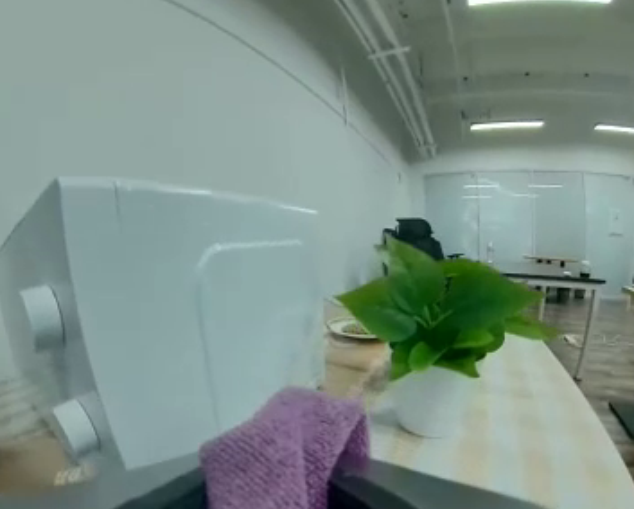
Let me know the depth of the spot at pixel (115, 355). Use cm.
approx. 10.6 cm
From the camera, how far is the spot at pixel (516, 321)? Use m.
approx. 0.216 m
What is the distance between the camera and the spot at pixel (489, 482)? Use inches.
approx. 7.0 in
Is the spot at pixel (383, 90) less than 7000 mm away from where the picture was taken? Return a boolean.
true
